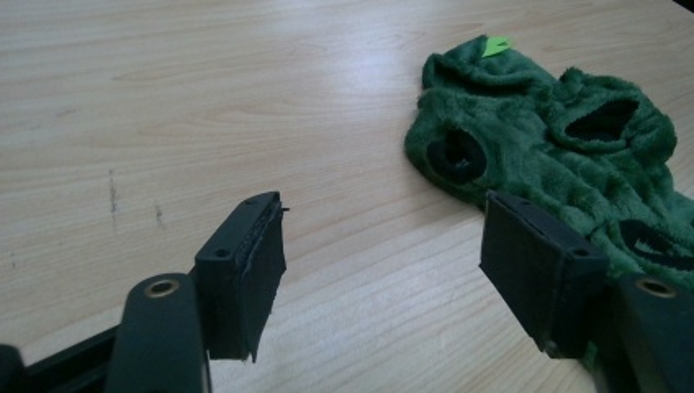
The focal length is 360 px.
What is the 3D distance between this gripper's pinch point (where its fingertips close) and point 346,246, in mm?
84

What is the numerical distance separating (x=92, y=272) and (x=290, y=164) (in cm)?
11.6

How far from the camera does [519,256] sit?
3.29 inches

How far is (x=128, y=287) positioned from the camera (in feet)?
0.546

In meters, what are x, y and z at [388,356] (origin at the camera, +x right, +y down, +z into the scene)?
(0.019, 0.075, 0.166)

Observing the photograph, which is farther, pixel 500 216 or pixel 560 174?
pixel 560 174

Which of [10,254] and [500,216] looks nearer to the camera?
[500,216]

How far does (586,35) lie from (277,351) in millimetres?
424

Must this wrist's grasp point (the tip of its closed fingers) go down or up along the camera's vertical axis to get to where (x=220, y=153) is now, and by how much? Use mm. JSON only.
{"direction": "up", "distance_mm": 34}

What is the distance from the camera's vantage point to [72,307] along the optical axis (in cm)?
15.9

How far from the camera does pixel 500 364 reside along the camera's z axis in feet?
0.561

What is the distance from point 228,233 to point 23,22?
12.19 inches

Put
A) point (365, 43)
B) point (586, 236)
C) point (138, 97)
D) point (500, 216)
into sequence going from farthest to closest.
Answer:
1. point (365, 43)
2. point (138, 97)
3. point (586, 236)
4. point (500, 216)

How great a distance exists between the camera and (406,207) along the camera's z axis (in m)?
0.215

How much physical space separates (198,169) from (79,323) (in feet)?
0.312

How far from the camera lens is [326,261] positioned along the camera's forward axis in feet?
0.618

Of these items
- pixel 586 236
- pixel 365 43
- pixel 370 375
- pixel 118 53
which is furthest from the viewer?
pixel 365 43

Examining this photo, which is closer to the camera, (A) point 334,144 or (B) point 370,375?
(B) point 370,375

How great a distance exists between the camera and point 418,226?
208mm

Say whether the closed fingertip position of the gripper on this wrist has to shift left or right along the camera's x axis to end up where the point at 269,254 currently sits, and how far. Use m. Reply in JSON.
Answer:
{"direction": "left", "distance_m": 0.029}

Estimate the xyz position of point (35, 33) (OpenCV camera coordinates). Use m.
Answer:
(-0.224, -0.117, 0.254)

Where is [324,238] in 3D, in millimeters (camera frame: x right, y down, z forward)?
(-12, 23, 196)

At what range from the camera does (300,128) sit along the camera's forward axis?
9.39 inches

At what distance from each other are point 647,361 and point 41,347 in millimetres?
201

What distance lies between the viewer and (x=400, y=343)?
170 millimetres

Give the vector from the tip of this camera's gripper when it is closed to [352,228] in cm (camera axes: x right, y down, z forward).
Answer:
(-0.7, 1.0, 8.8)

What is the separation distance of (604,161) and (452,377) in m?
0.171
